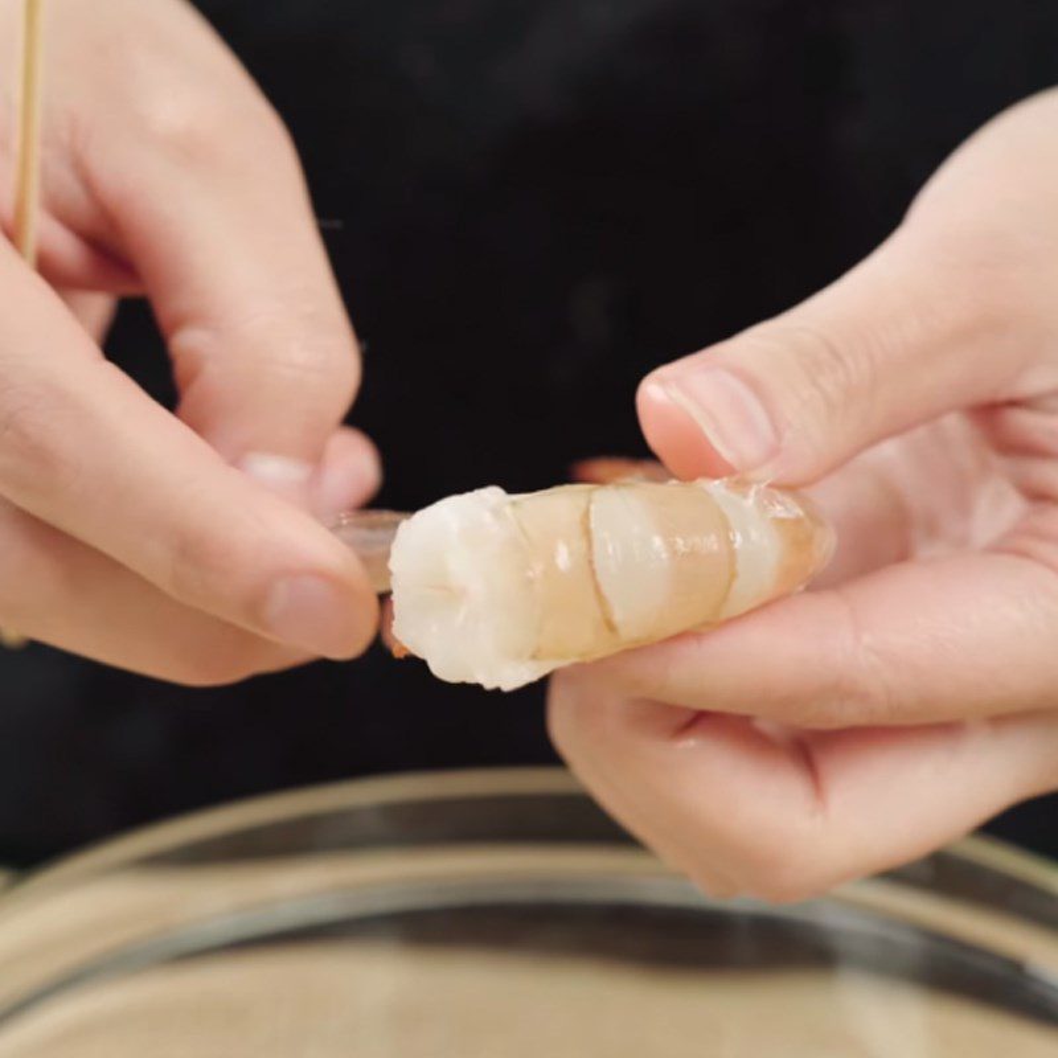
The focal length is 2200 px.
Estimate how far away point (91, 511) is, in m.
0.27
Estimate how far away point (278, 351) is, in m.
0.31
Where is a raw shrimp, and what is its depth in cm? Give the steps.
Pixel: (589, 569)
Edges: (394, 601), (831, 533)
Size in the image = sqrt((831 - 394)^2 + (601 - 533)^2) = 442 px
Real size: about 5.2 cm
Distance from the camera = focal length * real size / size in the image = 2200 * 5.2 / 442 = 25.9 cm
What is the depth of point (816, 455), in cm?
29.1
